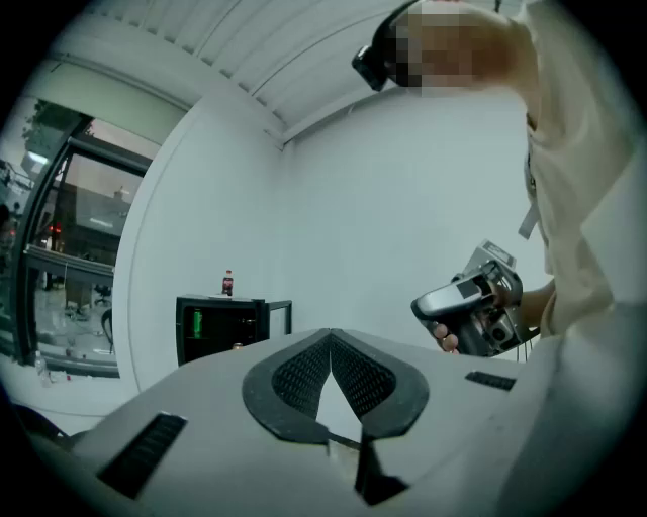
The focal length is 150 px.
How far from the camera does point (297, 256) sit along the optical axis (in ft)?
3.590

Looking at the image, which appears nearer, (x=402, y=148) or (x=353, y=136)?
(x=402, y=148)

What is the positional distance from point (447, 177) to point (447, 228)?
1.101 feet

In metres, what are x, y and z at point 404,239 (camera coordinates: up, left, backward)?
(0.095, -0.421, -0.772)

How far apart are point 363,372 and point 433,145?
4.182 ft

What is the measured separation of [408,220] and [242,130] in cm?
161.0

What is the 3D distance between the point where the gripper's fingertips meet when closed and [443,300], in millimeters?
116

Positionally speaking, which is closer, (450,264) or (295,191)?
(450,264)

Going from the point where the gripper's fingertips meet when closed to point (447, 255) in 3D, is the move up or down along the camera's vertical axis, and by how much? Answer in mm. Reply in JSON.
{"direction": "up", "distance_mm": 60}

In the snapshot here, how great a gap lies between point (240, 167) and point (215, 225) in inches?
22.29

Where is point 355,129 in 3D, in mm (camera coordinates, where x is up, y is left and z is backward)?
(1126, -251, -1105)

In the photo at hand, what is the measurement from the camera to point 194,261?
30.39 inches

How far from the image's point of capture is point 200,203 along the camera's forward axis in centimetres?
82.0

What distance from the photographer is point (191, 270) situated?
752mm

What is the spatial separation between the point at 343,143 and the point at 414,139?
0.580m

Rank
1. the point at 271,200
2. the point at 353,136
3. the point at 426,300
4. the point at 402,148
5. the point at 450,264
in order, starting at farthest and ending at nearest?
the point at 271,200 → the point at 353,136 → the point at 402,148 → the point at 450,264 → the point at 426,300

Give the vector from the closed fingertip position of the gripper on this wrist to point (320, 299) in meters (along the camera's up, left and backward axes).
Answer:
(-0.210, 0.044, -0.825)

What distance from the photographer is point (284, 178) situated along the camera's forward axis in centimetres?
136.9

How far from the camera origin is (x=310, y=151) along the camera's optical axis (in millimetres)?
1299

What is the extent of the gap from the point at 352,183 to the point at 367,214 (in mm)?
284

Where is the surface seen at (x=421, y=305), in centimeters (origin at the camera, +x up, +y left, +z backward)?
(-5.1, -9.9, -14.3)

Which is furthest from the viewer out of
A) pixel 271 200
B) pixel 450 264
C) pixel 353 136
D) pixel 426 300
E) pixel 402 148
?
pixel 271 200

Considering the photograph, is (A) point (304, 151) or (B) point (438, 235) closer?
(B) point (438, 235)

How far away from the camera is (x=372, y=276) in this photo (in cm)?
82.0

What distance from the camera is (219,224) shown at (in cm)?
92.9

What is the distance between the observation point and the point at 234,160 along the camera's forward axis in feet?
3.357

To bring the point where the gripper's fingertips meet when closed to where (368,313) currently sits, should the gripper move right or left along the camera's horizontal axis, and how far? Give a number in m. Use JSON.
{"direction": "right", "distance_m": 0.219}
